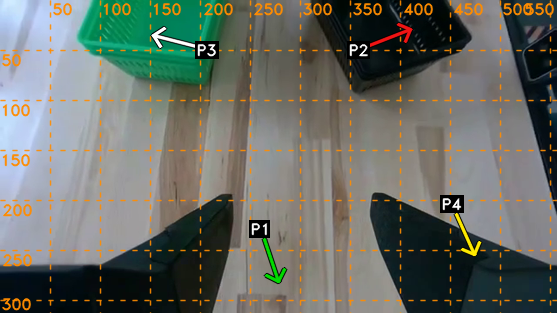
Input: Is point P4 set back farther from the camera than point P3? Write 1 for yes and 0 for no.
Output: 0
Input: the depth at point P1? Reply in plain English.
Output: 259 mm from the camera.
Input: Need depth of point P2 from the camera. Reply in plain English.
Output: Close to 342 mm.
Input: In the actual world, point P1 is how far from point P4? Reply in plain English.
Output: I'd say 222 mm.
